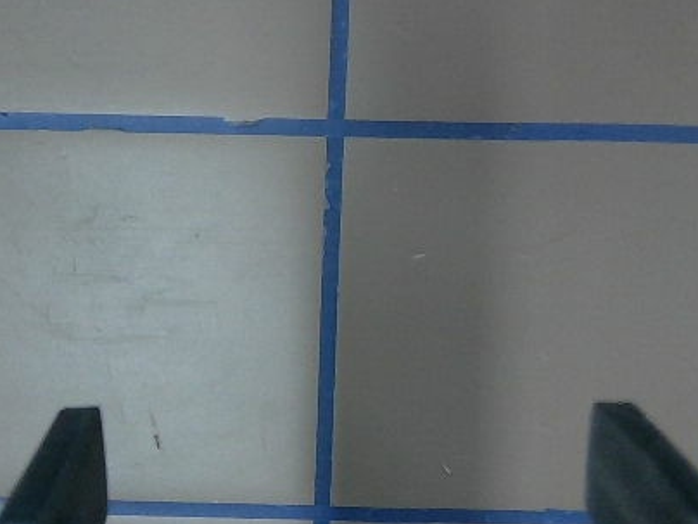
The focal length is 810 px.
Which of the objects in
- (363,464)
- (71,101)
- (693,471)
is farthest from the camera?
(363,464)

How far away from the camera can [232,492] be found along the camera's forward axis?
1.645 feet

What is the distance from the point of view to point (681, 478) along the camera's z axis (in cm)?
12.1

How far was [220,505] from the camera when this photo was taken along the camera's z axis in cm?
50.3

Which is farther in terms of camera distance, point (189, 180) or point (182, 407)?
point (182, 407)

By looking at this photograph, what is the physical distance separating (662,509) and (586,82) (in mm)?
375

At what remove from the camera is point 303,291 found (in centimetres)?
47.5

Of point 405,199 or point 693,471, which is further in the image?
point 405,199

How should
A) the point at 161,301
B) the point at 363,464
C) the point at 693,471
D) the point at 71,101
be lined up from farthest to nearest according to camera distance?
the point at 363,464
the point at 161,301
the point at 71,101
the point at 693,471

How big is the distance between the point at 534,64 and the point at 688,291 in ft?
0.531

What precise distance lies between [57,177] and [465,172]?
0.233 metres

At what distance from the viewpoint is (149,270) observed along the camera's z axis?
18.40 inches

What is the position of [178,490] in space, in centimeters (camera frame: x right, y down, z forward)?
(-10.5, 14.1, 49.9)

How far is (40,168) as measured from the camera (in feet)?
1.476

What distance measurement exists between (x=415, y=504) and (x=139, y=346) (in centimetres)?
19.5

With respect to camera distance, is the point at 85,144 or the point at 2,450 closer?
the point at 85,144

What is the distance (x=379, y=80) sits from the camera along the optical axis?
451 millimetres

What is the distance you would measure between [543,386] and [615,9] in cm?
22.0

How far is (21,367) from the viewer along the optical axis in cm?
47.6

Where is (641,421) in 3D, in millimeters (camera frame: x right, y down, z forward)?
(48, 26, 139)

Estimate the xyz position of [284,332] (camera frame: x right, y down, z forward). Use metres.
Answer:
(-0.039, 0.042, 0.480)

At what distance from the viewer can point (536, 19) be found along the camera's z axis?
449 millimetres

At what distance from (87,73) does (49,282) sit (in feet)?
0.408
